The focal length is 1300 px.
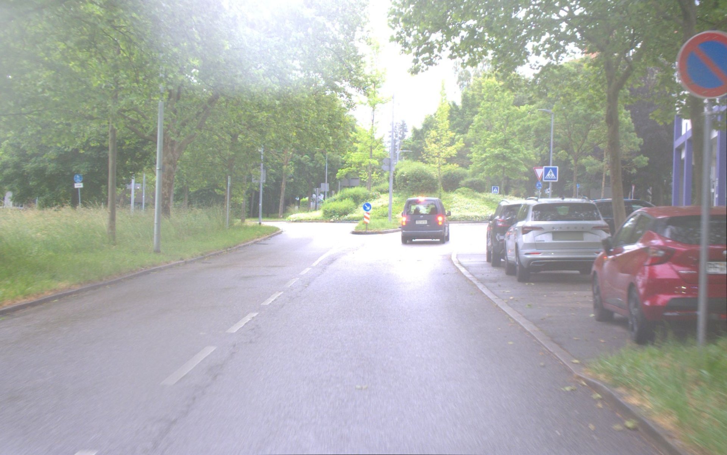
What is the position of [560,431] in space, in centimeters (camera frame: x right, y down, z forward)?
(134, 138, 867)

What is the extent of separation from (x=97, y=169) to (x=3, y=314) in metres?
44.6

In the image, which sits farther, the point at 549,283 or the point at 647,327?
the point at 549,283

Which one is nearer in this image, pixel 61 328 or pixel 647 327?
pixel 647 327

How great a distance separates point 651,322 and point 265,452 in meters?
6.50

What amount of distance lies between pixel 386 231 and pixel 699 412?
174 feet

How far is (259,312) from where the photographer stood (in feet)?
59.1

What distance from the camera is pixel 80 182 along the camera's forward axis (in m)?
62.4

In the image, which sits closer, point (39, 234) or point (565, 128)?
point (39, 234)

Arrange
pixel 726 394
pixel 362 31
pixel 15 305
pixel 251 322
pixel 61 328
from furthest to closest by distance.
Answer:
pixel 362 31
pixel 15 305
pixel 251 322
pixel 61 328
pixel 726 394

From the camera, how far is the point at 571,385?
10683mm

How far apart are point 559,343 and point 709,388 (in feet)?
12.6

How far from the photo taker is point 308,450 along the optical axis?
7972 millimetres

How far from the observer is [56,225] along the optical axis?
117 ft

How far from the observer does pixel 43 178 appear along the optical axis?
63474 mm

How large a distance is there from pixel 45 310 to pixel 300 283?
645cm

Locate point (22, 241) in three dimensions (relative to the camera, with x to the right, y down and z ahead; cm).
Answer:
(-764, 42, 2927)

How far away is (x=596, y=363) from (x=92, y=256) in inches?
776

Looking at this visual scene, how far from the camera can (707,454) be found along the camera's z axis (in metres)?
7.38

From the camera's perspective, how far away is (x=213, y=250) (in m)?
37.7

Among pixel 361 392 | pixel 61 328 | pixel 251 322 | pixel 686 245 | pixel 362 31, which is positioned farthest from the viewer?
pixel 362 31

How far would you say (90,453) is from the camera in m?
7.90

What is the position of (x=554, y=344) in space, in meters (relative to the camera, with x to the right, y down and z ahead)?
(2.05, 1.27, 13.73)
